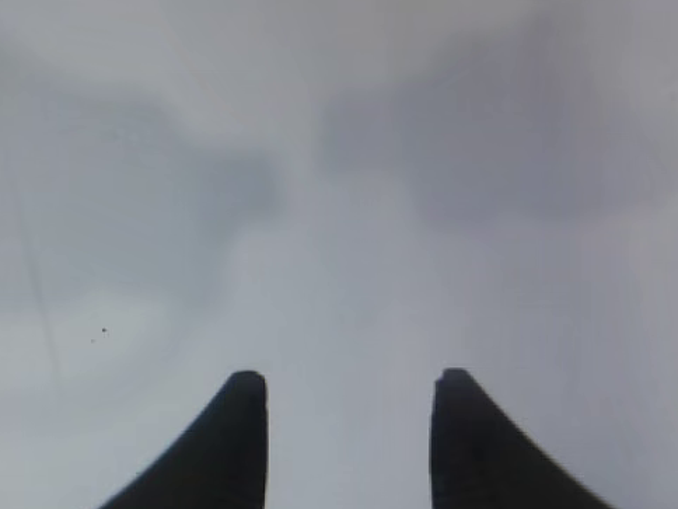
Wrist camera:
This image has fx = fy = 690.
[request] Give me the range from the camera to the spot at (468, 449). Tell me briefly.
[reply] The distance between the lens and the spot at (468, 449) is 0.093 meters.
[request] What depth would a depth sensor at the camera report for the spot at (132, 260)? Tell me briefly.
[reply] The spot at (132, 260) lies at roughly 0.209 meters from the camera.
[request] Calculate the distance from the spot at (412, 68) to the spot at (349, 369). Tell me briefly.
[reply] Going straight from the spot at (412, 68) to the spot at (349, 369) covers 0.098 meters.
